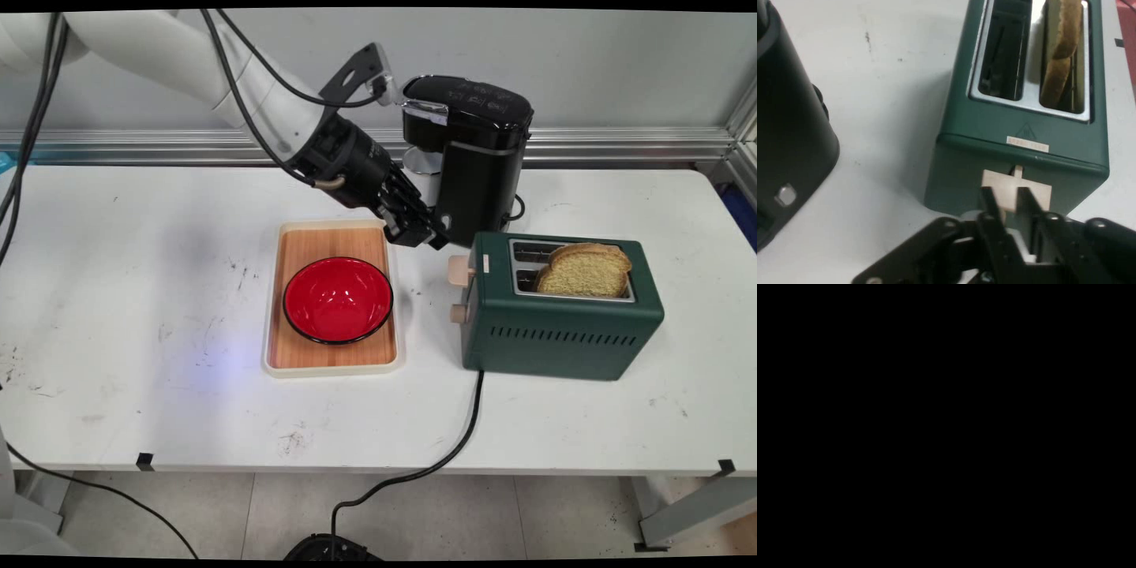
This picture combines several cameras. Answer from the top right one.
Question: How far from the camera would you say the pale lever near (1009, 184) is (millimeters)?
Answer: 260 mm

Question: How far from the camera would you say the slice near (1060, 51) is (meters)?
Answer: 0.272 m

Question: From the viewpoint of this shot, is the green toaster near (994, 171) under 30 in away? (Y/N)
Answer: Y

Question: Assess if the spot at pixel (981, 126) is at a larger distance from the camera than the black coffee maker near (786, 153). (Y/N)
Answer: N

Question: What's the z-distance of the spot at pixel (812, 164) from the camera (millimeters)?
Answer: 360 mm

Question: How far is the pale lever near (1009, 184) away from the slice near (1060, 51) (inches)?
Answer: 4.3 in

